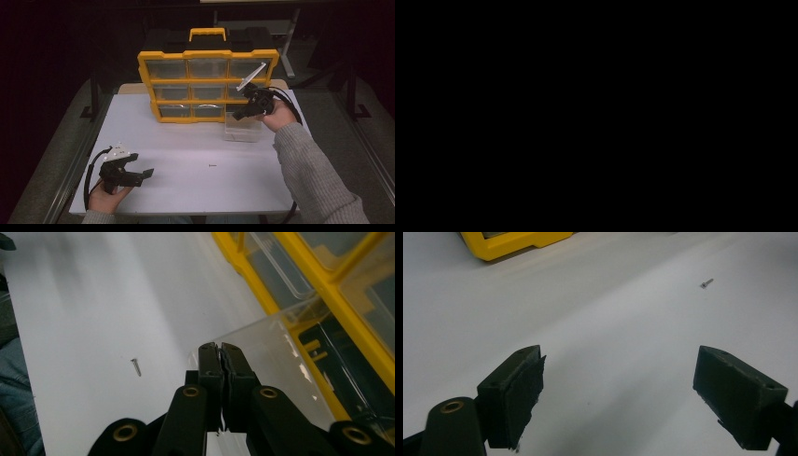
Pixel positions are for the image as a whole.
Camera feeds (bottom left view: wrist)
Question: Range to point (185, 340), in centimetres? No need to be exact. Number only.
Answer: 27

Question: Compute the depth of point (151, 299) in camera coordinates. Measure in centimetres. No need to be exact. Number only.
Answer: 29

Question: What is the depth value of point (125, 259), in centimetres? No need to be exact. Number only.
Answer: 32

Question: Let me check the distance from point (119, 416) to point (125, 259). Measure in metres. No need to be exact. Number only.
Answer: 0.24

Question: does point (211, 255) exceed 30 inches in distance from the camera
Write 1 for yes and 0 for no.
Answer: 0

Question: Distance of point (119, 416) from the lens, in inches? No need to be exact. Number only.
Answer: 10

